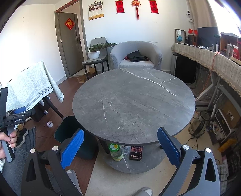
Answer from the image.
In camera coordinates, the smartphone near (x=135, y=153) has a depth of 477 mm.
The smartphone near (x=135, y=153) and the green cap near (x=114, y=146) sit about 176 mm from each other.
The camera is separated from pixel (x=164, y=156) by 436 mm.
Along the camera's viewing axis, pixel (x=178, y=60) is 1215 mm out.
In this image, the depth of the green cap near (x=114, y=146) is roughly 387 mm.
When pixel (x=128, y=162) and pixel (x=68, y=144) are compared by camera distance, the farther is pixel (x=128, y=162).
